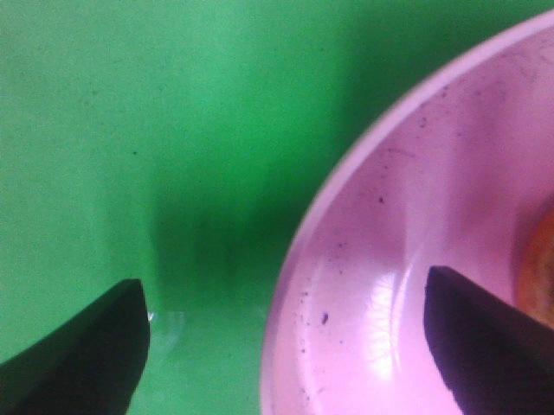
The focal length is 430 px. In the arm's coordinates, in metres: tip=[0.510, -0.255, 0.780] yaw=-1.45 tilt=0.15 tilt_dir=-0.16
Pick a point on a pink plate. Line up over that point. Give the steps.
Pink plate: at (447, 183)
Where the gripper would land: (274, 281)
Offset right in the image ~ 0.049 m
Offset up in the image ~ 0.032 m
Image right, in the arm's axes = (cos(yaw), sin(yaw)) = (cos(-1.45), sin(-1.45)) = (0.121, -0.993)
Image up, in the arm's axes = (-sin(yaw), cos(yaw)) = (0.993, 0.121)
Move = offset right * image right + offset up * image up = 0.049 * (0.121, -0.993) + 0.032 * (0.993, 0.121) = (0.038, -0.045) m
Goal = tip + move = (0.510, -0.255) + (0.038, -0.045) = (0.548, -0.300) m
Distance to move = sqrt(0.038**2 + (-0.045)**2) = 0.059 m
Already lined up (within 0.02 m)? 0.059 >= 0.02, so no
